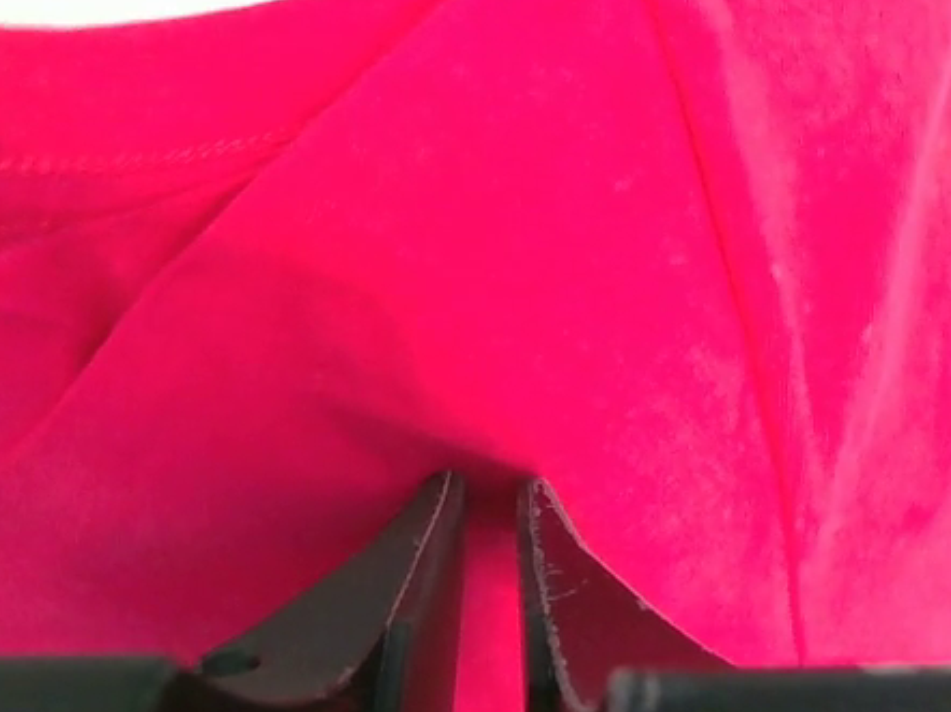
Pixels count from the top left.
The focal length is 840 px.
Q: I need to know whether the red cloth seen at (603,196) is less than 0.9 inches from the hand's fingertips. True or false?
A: false
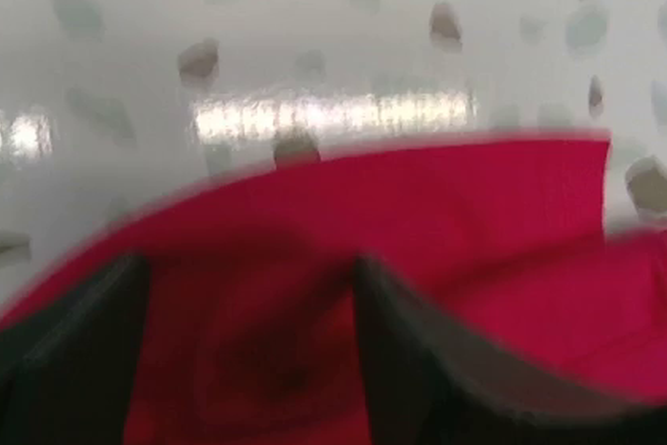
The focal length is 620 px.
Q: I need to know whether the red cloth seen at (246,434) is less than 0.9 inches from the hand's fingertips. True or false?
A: false
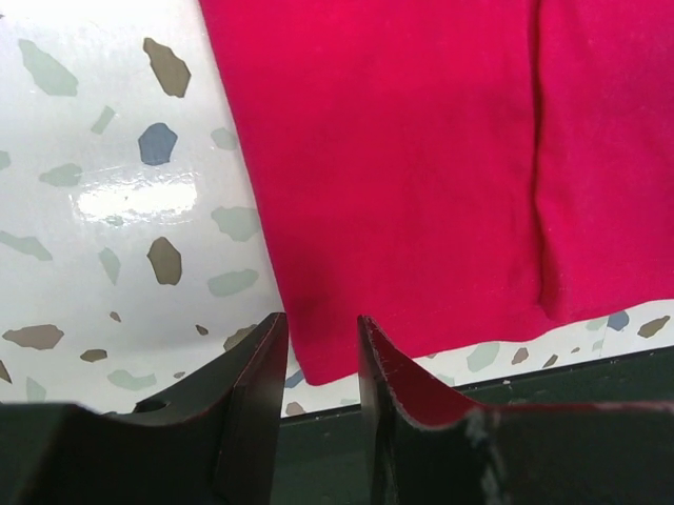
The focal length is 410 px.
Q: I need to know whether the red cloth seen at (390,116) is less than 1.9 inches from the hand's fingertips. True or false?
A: false
